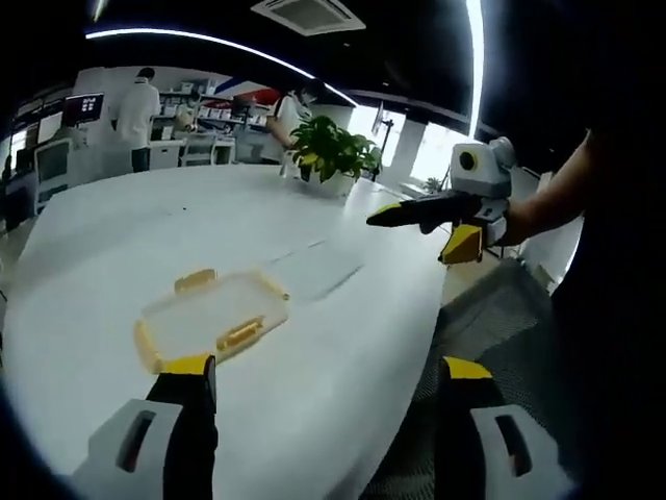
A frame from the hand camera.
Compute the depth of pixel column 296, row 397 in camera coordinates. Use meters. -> The camera is 0.179 meters from pixel column 296, row 397.
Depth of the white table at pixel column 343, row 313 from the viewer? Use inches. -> Looks like 12.1 inches.
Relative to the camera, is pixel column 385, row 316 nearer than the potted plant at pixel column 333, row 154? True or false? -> true
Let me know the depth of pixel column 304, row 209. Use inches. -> Looks like 26.1 inches.
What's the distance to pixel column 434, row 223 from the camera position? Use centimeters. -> It's roughly 26.4 centimeters from the lens.
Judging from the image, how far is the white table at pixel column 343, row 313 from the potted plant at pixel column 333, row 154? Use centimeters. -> Looks like 65.0 centimeters.
